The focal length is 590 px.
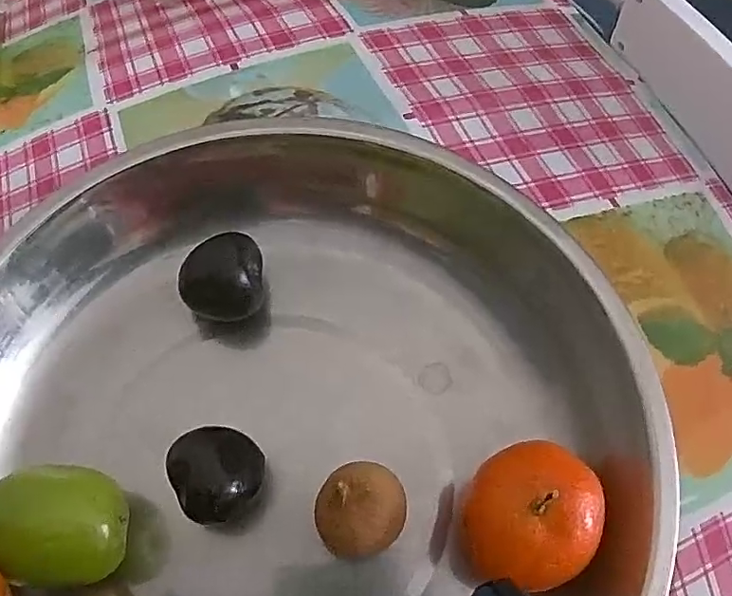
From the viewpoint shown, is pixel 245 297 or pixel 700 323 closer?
pixel 245 297

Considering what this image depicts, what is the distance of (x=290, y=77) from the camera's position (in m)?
0.248

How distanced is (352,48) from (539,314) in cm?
15.6

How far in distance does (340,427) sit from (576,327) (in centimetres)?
7.8

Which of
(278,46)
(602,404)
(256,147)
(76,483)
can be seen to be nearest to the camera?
(76,483)

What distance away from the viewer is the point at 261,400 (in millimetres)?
176

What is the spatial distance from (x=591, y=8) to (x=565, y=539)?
0.961ft

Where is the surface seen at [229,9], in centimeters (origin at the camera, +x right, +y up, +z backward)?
(-6.1, 15.6, -27.8)

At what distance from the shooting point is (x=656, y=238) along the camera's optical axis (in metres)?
0.215

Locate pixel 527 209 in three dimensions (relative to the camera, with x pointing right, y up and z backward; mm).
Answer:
(51, 28, -175)

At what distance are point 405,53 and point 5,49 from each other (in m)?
0.233

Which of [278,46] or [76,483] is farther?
[278,46]

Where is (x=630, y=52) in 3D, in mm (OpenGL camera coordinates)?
(143, 131, -265)

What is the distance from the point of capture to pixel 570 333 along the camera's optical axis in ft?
0.555

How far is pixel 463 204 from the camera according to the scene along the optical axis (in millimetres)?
185

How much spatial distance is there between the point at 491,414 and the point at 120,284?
0.433 feet

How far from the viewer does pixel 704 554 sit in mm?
156

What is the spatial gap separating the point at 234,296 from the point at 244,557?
0.258 feet

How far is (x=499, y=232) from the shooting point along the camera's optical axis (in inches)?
7.15

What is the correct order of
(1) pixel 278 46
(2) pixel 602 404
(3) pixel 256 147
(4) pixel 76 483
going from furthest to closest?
(1) pixel 278 46
(3) pixel 256 147
(2) pixel 602 404
(4) pixel 76 483

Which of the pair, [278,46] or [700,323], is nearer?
[700,323]

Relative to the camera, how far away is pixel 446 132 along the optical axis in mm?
235

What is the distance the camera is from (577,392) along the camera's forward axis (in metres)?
0.166
